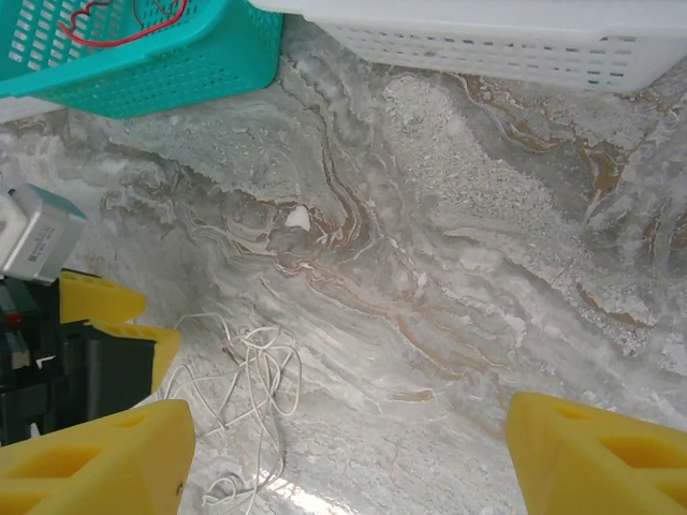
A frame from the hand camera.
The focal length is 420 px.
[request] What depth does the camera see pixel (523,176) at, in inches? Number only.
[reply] 10.1
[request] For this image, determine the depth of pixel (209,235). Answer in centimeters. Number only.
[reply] 34.2
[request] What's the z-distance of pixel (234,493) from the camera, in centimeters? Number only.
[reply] 28.2
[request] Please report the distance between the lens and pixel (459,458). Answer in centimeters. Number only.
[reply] 23.4
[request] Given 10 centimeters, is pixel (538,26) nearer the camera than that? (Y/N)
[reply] N
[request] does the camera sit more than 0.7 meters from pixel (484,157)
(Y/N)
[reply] N
